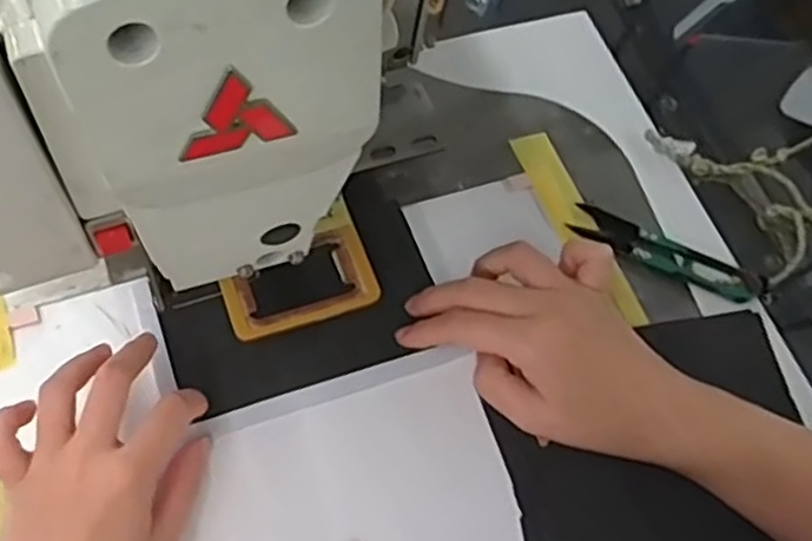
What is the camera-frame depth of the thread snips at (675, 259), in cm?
44.7
